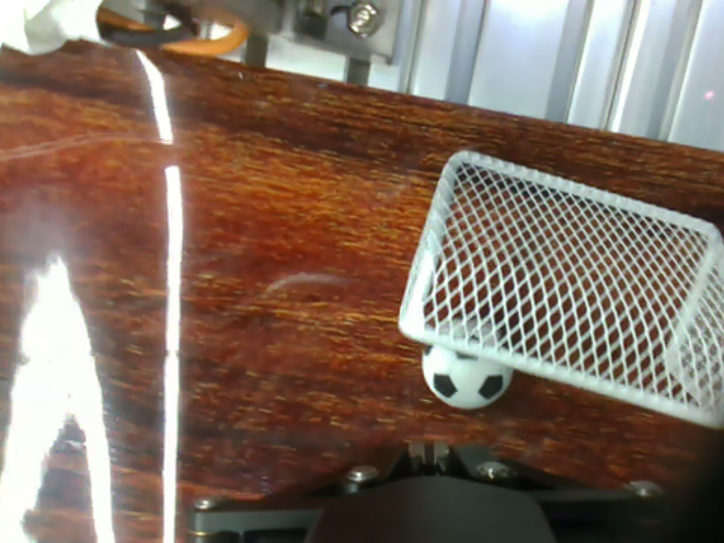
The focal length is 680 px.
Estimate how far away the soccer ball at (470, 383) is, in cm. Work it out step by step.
Real span ≈ 3.2 cm
Opposite edges: (423, 371), (505, 392)
Span in pixels = √((505 − 423)² + (392 − 371)²) = 85 px
Depth = focal length × real span ÷ span in pixels = 680 × 3.2 ÷ 85 = 25.6 cm
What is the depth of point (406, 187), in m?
0.272
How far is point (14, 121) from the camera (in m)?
0.268
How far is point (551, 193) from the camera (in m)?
0.268
